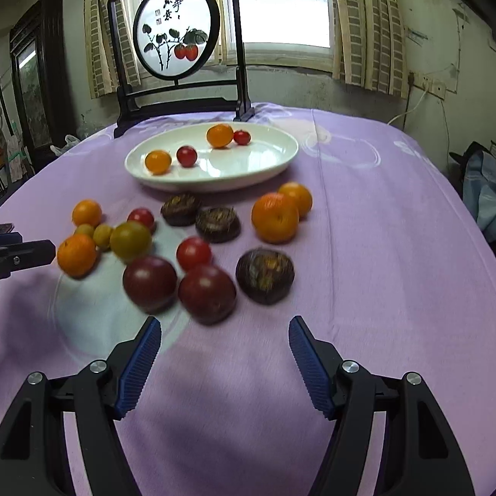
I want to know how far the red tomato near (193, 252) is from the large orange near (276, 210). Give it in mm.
79 mm.

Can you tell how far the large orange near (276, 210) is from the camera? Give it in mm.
197 mm.

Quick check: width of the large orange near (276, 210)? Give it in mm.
42 mm.

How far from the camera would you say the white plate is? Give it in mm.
311 mm.

